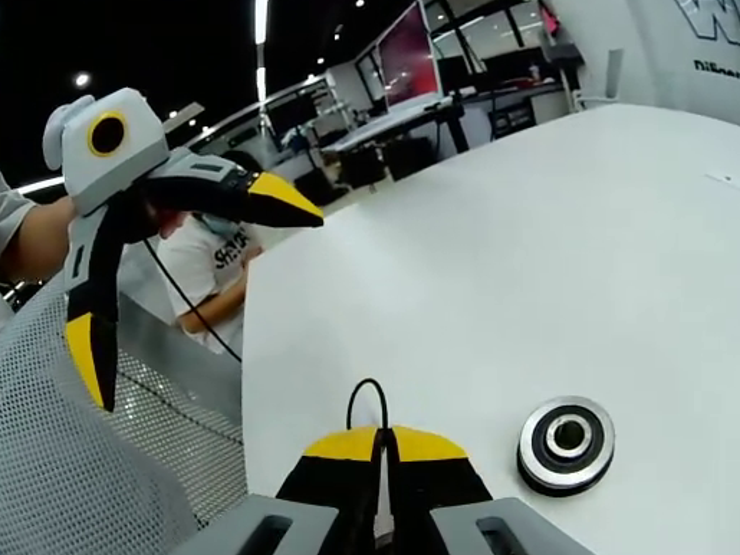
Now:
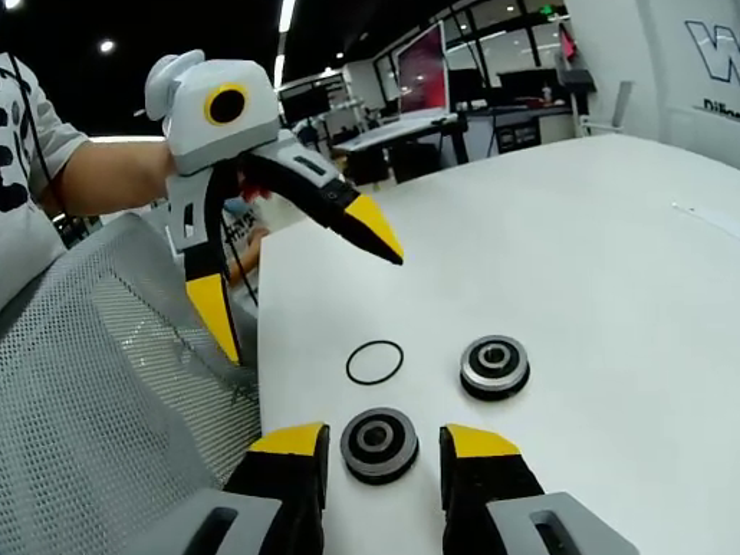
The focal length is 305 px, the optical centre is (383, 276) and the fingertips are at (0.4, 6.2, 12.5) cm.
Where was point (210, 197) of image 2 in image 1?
[103, 233]
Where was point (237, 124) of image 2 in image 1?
[124, 151]
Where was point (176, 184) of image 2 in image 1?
[77, 227]
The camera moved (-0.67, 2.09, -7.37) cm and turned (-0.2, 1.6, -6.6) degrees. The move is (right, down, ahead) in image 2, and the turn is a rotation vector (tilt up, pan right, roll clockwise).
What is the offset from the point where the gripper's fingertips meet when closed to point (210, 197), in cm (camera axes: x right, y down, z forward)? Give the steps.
In image 1: (103, 233)
Lens distortion: too large to triangulate
Estimated depth ≈ 16.9 cm
Right of the camera ≈ -11.1 cm
Down from the camera ≈ -5.1 cm
Offset = (right, down, depth) - fingertips = (-11.1, -5.1, 16.9) - (0.4, 6.2, 12.5) = (-11.5, -11.3, 4.4) cm
Would the fingertips close on that exact spot? no
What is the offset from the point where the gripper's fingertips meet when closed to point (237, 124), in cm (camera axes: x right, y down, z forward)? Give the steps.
In image 1: (124, 151)
Lens distortion: too large to triangulate
Estimated depth ≈ 15.5 cm
Right of the camera ≈ -8.9 cm
Down from the camera ≈ -9.3 cm
Offset = (right, down, depth) - fingertips = (-8.9, -9.3, 15.5) - (0.4, 6.2, 12.5) = (-9.3, -15.5, 3.0) cm
Would the fingertips close on that exact spot? no
